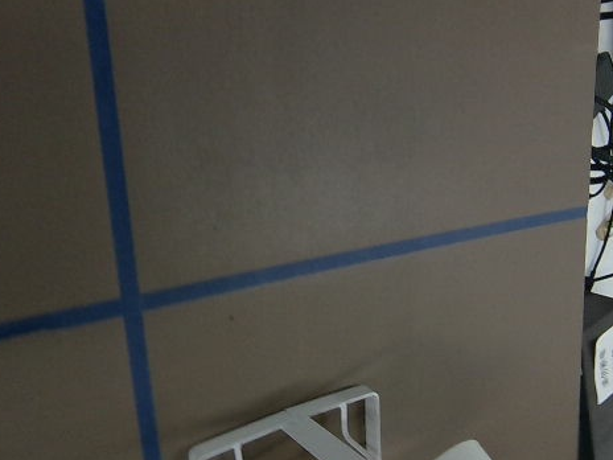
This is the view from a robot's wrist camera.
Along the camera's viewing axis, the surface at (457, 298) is 461 millimetres out.
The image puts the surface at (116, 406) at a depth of 333 millimetres.
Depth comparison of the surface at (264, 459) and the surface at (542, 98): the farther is the surface at (542, 98).
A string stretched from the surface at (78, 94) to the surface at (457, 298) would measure 301 millimetres.
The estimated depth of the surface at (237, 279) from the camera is 360 millimetres.
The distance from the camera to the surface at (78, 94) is 299 millimetres.
